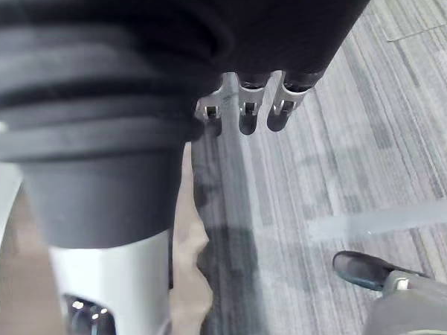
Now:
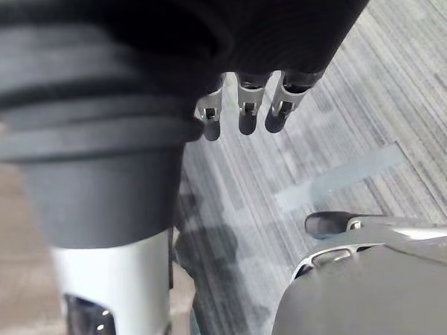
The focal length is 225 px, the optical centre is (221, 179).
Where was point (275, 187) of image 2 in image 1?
[310, 214]
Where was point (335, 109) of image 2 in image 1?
[394, 147]
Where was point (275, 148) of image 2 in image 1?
[319, 174]
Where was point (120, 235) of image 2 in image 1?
on the gripper
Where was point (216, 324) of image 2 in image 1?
[218, 333]
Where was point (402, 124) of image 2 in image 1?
out of view
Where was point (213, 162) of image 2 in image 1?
[250, 172]
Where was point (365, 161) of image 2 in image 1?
[416, 211]
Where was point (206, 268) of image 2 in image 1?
[221, 275]
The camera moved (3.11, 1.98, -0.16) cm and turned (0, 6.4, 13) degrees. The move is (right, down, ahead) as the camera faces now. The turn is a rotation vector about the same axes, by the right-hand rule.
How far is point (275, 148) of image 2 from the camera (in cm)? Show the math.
Match in image 1: (319, 174)
Lens distortion: small
Corrected for the turn = (319, 174) rotated by (0, -6.4, -13) degrees = (287, 156)
Parallax in x = 287 - 275 = 12 px
Pixels from centre = 287 - 221 = 66 px
Depth = (focal length × move right - pixels from centre × move ahead) / parallax = (225 × 3.11 - 66 × (-0.16)) / 12 = (699.75 - (-10.56)) / 12 = 710.31 / 12 = 59.2 cm
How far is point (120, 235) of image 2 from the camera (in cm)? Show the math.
Match in image 1: it moves with the camera, so can't triangulate
Estimated depth ≈ 4.3 cm
